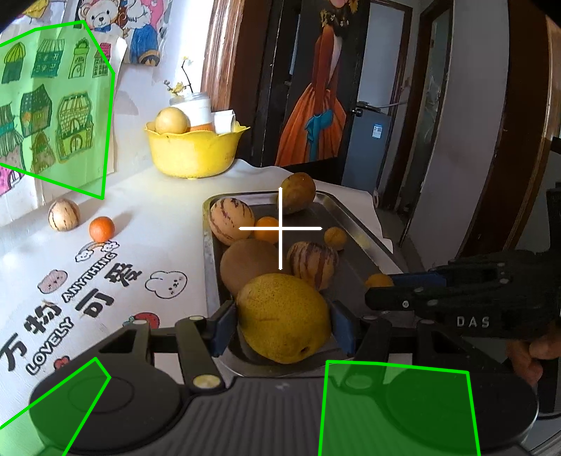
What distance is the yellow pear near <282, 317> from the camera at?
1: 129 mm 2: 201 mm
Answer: 1
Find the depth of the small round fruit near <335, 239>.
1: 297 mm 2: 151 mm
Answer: 1
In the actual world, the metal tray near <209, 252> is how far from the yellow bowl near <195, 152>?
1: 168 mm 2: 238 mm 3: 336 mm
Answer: 2
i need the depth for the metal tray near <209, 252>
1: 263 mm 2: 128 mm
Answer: 1
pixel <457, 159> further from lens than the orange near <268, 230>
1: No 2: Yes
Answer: 2
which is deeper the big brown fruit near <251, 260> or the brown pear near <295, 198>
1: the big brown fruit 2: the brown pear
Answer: 2
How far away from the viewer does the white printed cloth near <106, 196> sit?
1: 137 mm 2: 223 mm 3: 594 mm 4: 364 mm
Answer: 4
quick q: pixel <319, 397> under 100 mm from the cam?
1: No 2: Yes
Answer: 2
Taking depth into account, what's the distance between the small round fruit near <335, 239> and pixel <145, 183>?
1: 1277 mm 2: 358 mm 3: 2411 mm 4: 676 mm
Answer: 2
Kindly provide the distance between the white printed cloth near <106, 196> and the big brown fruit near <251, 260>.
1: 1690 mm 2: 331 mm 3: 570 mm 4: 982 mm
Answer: 2
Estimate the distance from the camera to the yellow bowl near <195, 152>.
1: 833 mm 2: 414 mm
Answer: 2
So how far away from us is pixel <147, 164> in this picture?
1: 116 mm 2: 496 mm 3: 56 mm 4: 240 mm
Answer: 2
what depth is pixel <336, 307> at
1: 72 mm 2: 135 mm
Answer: 2
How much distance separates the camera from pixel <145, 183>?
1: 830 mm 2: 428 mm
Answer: 2
